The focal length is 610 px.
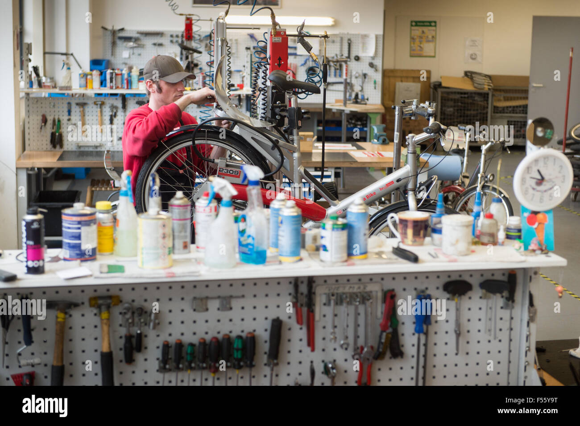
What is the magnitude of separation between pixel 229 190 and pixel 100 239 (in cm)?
47

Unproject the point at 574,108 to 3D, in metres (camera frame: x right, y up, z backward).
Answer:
(4.14, 1.52, -8.86)

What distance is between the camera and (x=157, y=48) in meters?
8.37

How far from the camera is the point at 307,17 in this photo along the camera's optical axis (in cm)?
850

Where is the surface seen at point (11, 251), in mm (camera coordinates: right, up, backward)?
(-899, -125, -1966)

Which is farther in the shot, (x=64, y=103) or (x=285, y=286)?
(x=64, y=103)

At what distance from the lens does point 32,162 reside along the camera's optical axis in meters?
4.22

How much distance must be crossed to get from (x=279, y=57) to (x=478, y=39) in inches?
362

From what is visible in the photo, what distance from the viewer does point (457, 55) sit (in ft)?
37.7

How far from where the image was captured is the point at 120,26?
27.2ft

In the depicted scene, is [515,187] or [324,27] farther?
[324,27]

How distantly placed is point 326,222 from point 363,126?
6887 millimetres

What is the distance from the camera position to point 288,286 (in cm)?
200

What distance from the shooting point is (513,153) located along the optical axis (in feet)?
35.8

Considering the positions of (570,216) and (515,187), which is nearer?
(515,187)

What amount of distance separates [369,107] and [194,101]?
546 centimetres

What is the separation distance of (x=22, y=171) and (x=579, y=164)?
5.50 meters

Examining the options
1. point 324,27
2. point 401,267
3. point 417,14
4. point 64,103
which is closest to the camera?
point 401,267

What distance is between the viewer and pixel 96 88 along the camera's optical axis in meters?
5.62

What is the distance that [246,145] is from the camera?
2.87 meters

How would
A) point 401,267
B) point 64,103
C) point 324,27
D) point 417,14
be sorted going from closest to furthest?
point 401,267 → point 64,103 → point 324,27 → point 417,14

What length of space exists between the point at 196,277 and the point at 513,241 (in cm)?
111

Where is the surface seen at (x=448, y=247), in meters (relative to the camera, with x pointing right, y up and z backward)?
(0.51, -0.11, -1.97)
